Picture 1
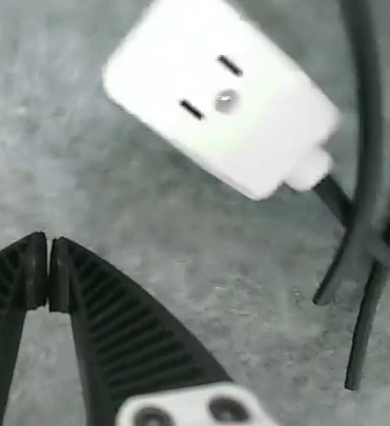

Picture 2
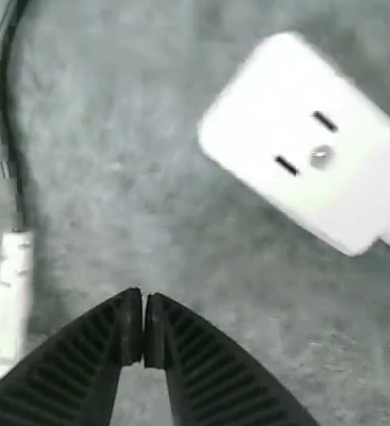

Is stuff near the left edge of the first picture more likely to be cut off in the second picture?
No.
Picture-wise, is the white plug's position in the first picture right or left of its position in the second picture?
Left.
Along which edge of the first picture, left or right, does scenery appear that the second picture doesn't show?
Right.
